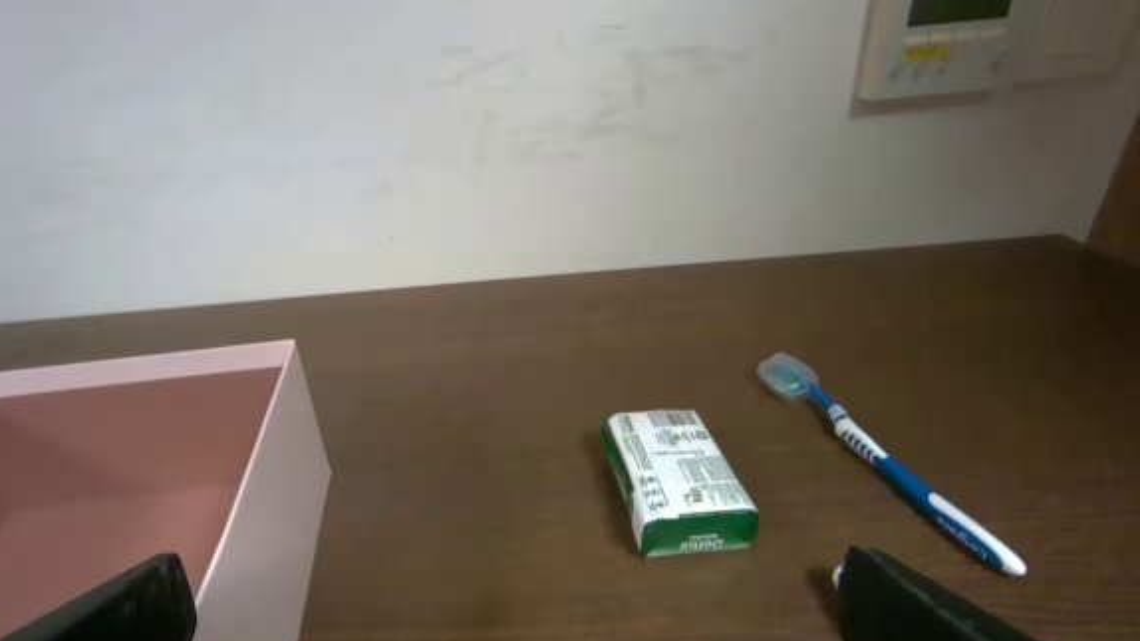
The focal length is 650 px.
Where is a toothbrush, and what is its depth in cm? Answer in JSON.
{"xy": [785, 374], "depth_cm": 42.4}
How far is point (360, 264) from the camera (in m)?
0.62
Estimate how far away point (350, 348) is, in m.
0.53
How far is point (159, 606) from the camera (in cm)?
8.7
